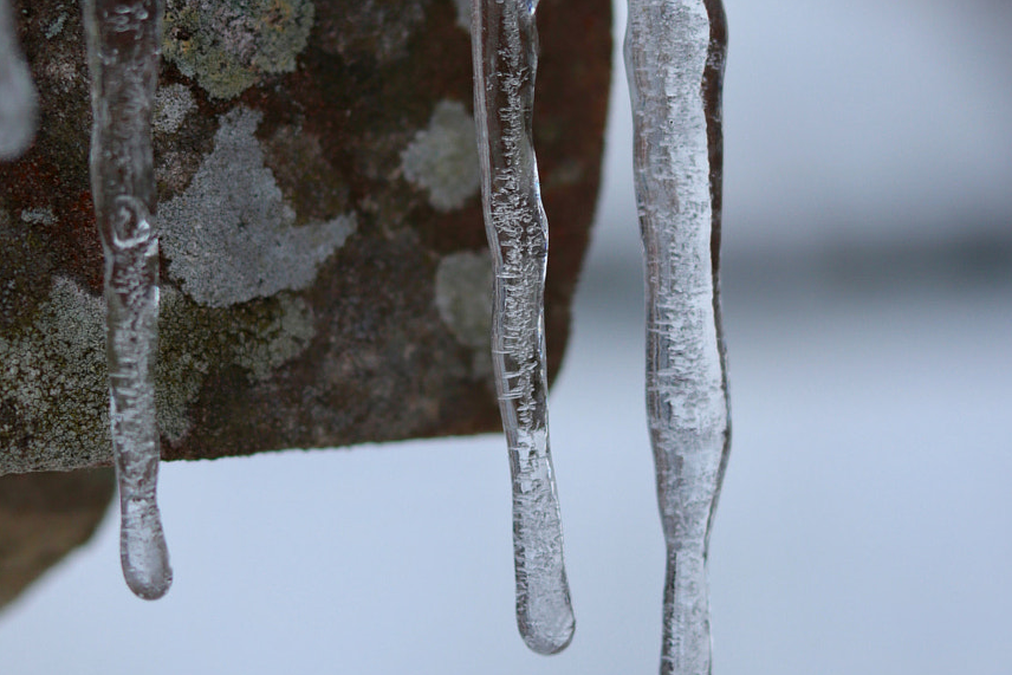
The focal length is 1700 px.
1. Could a parallel gripper set to 0.052 meters close around the gray lichen near (244, 227)? (yes/no)
yes
2. depth of the gray lichen near (244, 227)
Use a full sentence.
From the lens, the gray lichen near (244, 227) is about 0.201 meters away.
3. How far do you reckon the ice formation hanging from rock near (679, 158) is from the gray lichen near (244, 227)? Use a full sentence.
The real-world distance between the ice formation hanging from rock near (679, 158) and the gray lichen near (244, 227) is approximately 0.051 meters.
